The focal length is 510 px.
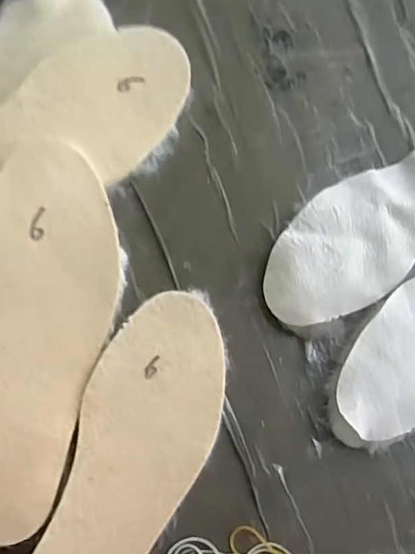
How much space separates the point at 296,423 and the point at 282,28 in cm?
34.3

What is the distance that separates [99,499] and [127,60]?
1.086 feet

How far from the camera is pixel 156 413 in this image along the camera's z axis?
0.354 metres

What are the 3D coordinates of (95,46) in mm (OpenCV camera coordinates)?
(-83, -169, 438)

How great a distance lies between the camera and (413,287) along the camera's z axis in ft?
1.296

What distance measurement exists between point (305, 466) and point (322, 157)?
0.260 m

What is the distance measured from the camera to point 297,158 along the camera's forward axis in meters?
0.453

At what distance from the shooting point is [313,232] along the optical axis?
0.408m

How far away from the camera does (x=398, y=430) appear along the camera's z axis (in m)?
0.361

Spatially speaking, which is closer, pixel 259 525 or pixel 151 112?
pixel 259 525

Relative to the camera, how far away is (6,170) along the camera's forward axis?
0.383 m

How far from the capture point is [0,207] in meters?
0.380

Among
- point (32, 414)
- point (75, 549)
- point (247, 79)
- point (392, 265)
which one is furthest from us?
point (247, 79)

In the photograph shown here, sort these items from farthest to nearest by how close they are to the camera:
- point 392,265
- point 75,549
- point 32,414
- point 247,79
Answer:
point 247,79 → point 392,265 → point 32,414 → point 75,549

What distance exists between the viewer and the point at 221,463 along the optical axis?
36.6 centimetres

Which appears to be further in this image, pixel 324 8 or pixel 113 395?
pixel 324 8

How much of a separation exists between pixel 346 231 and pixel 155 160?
0.531 feet

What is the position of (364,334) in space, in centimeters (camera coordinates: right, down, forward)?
(12.0, 4.4, 37.8)

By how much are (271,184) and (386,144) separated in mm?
108

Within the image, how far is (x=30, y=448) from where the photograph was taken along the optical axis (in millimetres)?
344

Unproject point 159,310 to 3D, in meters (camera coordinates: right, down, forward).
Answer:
(-0.035, 0.027, 0.379)

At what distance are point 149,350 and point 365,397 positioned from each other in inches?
6.50

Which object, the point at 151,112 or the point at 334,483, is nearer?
the point at 334,483
